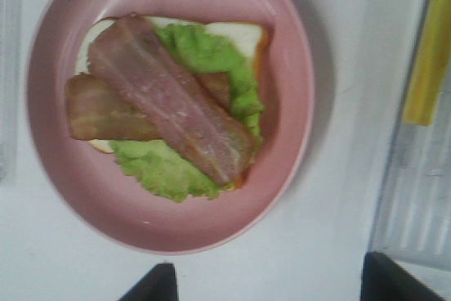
Operator: Judged from the camera's view, is the sentence 'the bacon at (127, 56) is not on the gripper's right' true or false?
Robot: true
Operator: Pulling the plate at (145, 221) to centre it in the picture: is the trailing edge its left or right side?
Robot: left
Operator: Would the bacon be cut away before the middle if you cropped the photo bit by bit from its right side?
Robot: no
